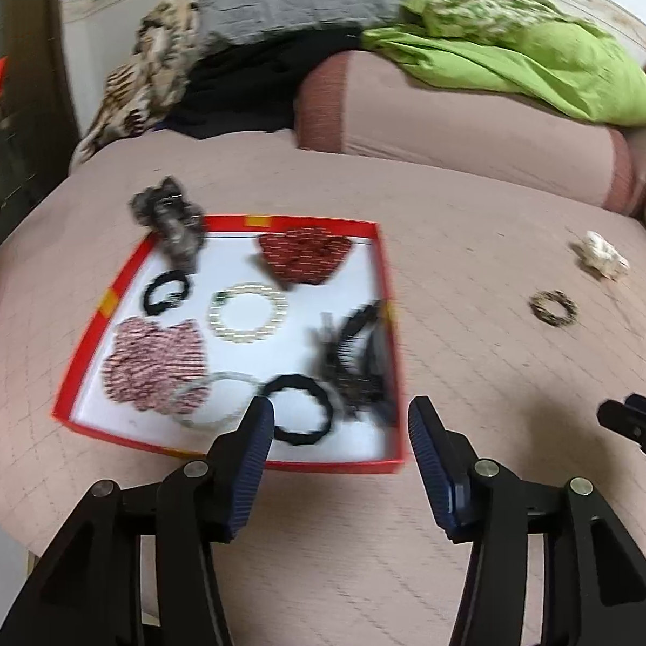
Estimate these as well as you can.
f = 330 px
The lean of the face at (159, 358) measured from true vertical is 72°.
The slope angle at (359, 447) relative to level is 2°.
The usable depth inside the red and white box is 0.020 m.
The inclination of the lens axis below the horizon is 50°.
